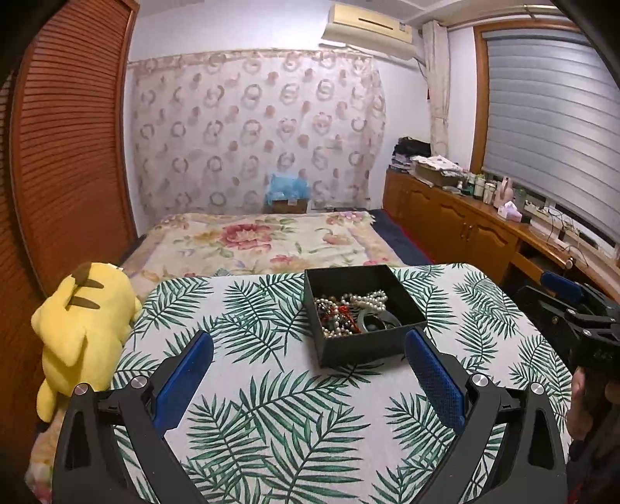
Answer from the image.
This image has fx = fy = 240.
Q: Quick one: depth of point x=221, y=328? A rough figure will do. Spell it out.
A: three hundred two millimetres
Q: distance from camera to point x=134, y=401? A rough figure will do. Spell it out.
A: fifty-one millimetres
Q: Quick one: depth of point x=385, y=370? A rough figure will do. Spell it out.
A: two hundred fifty-seven millimetres
